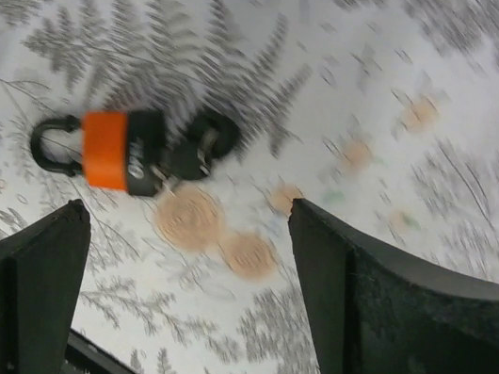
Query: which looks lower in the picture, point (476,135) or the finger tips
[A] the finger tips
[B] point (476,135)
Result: A
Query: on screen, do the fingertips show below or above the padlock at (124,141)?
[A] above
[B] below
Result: B
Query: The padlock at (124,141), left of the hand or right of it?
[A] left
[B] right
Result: A
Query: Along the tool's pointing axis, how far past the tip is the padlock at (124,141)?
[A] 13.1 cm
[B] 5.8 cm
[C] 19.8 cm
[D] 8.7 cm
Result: B
